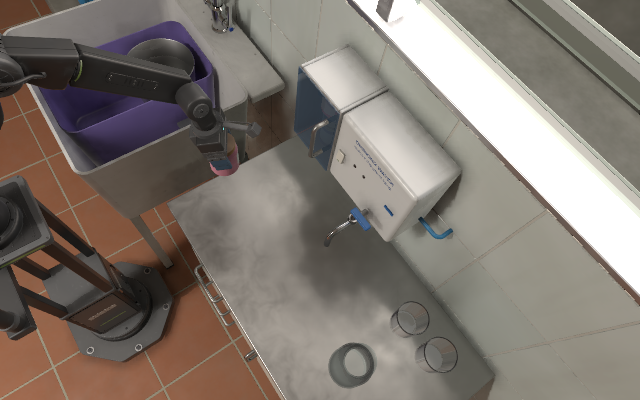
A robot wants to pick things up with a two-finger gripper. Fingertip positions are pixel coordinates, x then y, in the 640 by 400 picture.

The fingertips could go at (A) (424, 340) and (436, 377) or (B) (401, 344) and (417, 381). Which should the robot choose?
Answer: A

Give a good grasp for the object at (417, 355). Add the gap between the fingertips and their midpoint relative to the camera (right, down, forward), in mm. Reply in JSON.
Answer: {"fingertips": [[417, 341], [433, 378]], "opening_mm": 87, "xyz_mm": [249, 377, 988]}

